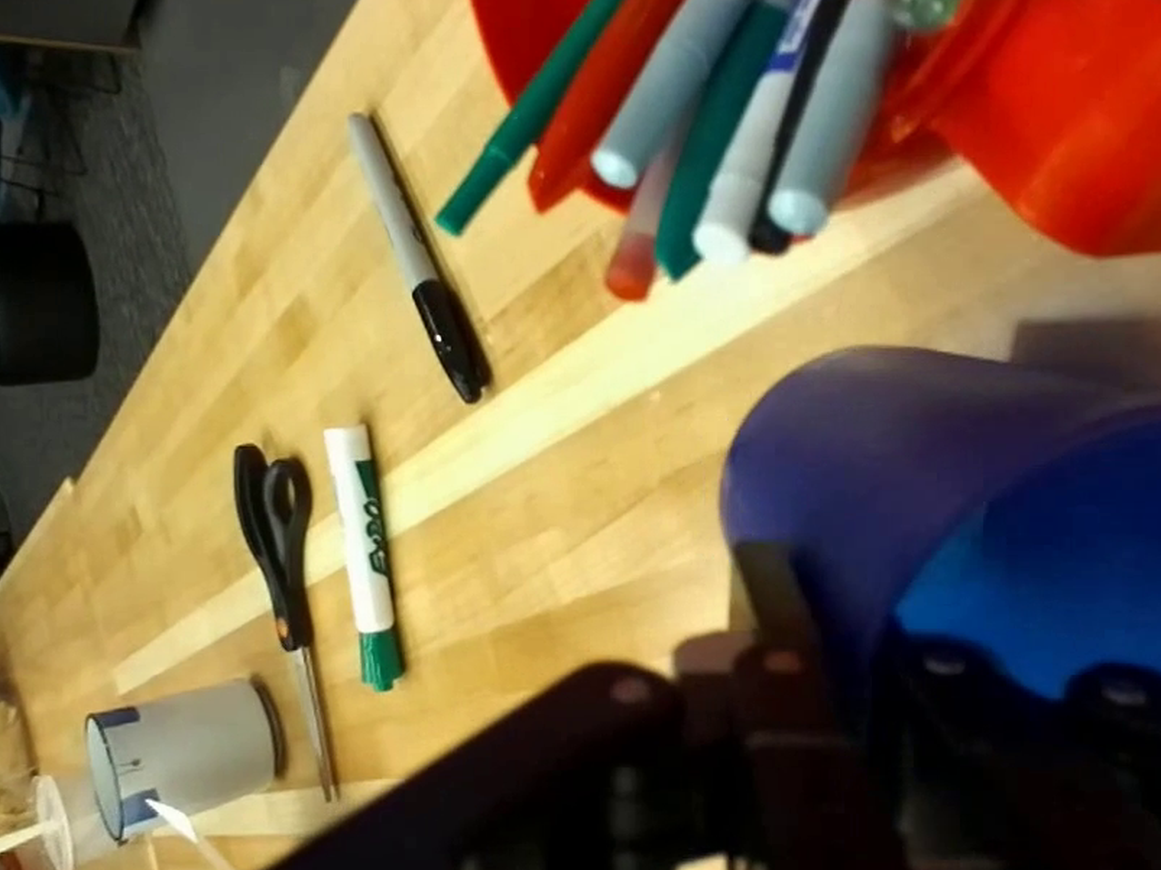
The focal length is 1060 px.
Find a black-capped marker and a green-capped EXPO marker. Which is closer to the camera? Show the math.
Black-capped marker: pixel (418, 263), depth ≈ 39.9 cm
Green-capped EXPO marker: pixel (362, 544), depth ≈ 46.5 cm
Depths: 39.9 < 46.5
Closer to the camera: black-capped marker
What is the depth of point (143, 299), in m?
3.521
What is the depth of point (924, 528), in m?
0.133
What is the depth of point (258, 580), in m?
0.622
